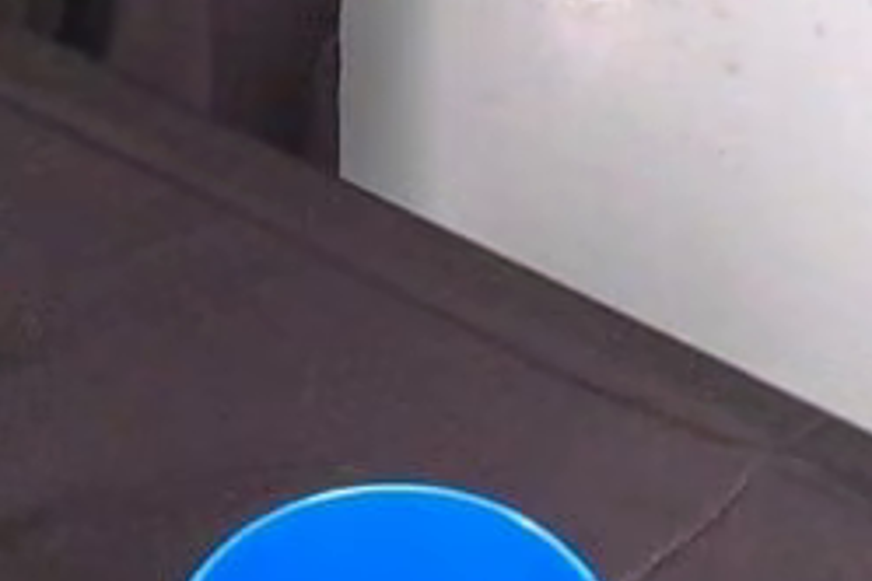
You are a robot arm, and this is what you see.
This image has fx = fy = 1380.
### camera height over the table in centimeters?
29.0

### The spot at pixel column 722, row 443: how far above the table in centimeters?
0.0

